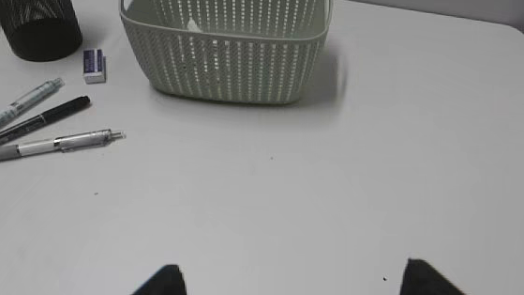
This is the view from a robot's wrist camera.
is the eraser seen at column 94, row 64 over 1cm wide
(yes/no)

Yes.

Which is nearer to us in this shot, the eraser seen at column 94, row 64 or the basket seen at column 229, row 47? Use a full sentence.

Of the eraser seen at column 94, row 64 and the basket seen at column 229, row 47, nearest the camera position is the basket.

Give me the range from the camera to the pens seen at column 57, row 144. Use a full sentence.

Seen from the camera, the pens seen at column 57, row 144 lies at a depth of 434mm.

